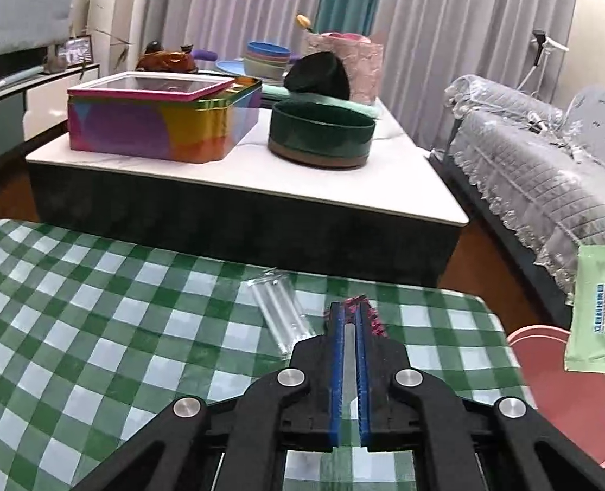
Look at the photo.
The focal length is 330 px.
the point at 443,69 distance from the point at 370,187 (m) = 1.88
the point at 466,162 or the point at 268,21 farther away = point at 268,21
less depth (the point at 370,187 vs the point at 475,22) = point at 370,187
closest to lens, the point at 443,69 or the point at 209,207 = point at 209,207
